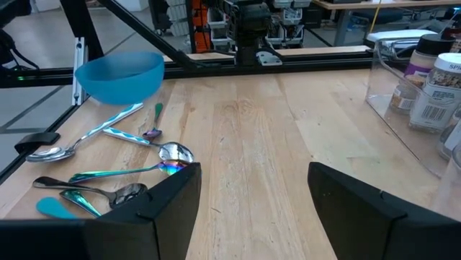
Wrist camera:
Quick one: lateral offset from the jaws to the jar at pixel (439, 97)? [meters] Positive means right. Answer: 0.277
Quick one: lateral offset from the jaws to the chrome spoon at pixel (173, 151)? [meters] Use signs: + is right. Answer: -0.092
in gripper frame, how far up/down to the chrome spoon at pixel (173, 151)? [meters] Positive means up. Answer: -0.087
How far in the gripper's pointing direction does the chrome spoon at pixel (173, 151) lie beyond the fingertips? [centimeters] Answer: 20.1
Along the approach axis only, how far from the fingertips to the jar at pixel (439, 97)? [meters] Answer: 0.219
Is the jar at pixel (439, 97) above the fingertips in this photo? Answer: yes
